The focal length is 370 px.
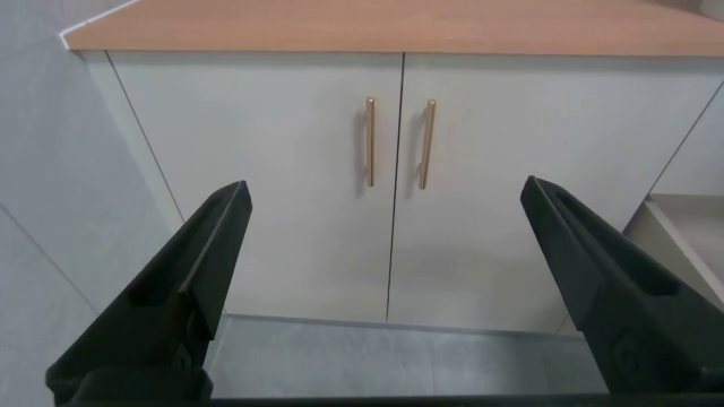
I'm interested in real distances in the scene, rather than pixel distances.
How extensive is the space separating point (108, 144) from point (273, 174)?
23.6 cm

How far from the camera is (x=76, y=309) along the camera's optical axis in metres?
0.494

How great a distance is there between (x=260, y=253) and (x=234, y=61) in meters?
0.375

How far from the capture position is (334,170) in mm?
560

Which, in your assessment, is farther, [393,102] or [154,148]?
[154,148]

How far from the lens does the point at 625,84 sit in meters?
0.431

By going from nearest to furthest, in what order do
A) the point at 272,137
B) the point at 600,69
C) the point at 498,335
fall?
the point at 600,69
the point at 272,137
the point at 498,335

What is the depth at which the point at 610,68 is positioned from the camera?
1.378 ft

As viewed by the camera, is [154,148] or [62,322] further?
[154,148]

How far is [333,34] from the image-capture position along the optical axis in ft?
1.408

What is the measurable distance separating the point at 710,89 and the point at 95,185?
80.1 cm

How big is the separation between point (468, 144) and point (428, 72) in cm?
12.0

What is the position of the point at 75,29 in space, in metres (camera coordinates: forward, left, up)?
(0.462, 0.360, 0.230)

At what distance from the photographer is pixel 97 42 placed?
0.445 m

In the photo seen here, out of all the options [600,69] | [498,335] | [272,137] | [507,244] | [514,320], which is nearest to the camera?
[600,69]

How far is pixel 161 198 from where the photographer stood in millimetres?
632

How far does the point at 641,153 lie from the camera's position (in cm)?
49.3

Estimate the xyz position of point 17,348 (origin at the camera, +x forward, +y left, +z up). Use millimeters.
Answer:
(417, 389, -158)

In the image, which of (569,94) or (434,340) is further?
(434,340)

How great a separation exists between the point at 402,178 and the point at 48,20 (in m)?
0.484

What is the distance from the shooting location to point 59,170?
454 millimetres

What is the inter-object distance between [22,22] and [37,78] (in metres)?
0.059

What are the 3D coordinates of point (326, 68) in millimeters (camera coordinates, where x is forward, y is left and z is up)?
(451, 39, 175)
